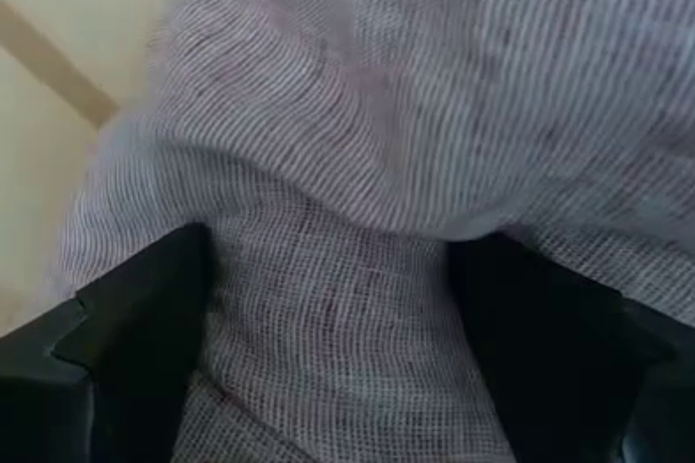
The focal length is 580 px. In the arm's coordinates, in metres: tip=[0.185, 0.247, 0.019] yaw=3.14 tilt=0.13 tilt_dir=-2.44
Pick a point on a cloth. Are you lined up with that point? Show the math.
Cloth: at (326, 212)
Going straight down, the gripper lands at: (331, 251)
Offset right in the picture ≈ -0.003 m
Offset up in the picture ≈ 0.011 m
Picture right, in the arm's axes = (cos(yaw), sin(yaw)) = (cos(3.14), sin(3.14)) = (-1.000, 0.002)
Picture up, in the arm's axes = (-sin(yaw), cos(yaw)) = (-0.002, -1.000)
Move = offset right * picture right + offset up * picture up = -0.003 * (-1.000, 0.002) + 0.011 * (-0.002, -1.000) = (0.003, -0.011) m
Target = tip + move = (0.185, 0.247) + (0.003, -0.011) = (0.188, 0.236) m
Distance to move = sqrt(0.003^2 + (-0.011)^2) = 0.011 m
Lined up (within 0.02 m)? 0.011 < 0.02, so yes
